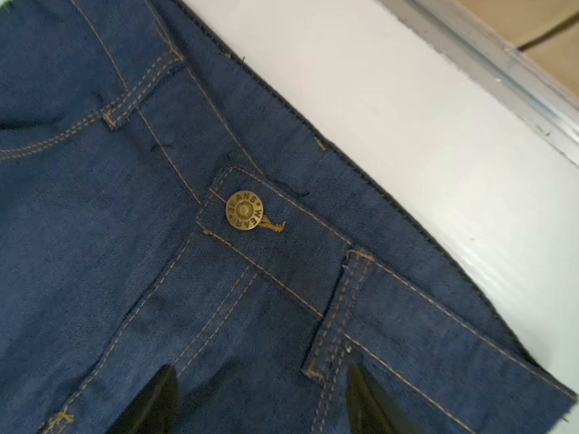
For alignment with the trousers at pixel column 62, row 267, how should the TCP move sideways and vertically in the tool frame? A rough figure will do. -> The in-plane displacement between the gripper axis and the trousers amounts to 11 centimetres left and 0 centimetres up.
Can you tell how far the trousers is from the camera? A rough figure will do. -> The camera sees the trousers at a depth of 15 centimetres.
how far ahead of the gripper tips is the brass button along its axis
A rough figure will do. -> For the fingertips to be even with the brass button, the arm must advance 7 centimetres.
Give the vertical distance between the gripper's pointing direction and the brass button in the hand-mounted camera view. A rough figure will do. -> According to the wrist camera, the brass button sits relative to the claw's center line at 3 centimetres up.
